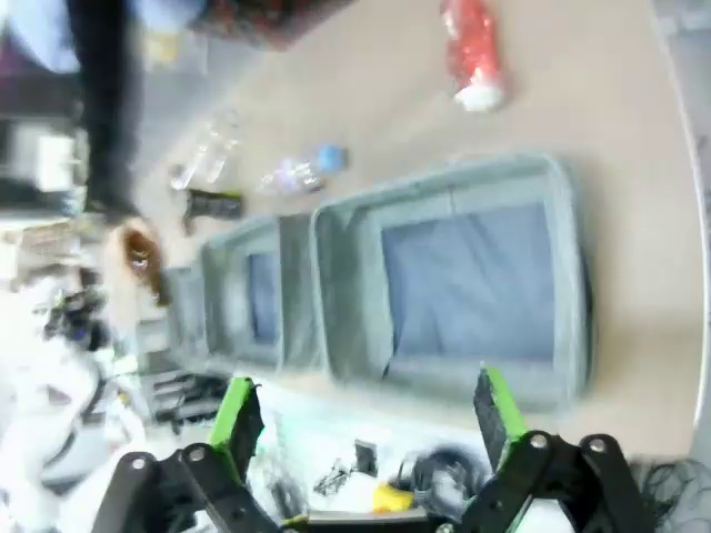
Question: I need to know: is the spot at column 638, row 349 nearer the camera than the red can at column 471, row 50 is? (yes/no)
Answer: Yes

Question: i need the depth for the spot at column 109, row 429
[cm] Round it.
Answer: 244cm

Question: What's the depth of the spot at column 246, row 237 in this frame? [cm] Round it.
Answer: 66cm

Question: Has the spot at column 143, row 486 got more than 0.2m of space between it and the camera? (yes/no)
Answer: No

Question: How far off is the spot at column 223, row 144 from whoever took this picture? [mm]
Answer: 797mm

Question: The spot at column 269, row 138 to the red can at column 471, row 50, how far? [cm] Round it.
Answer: 42cm

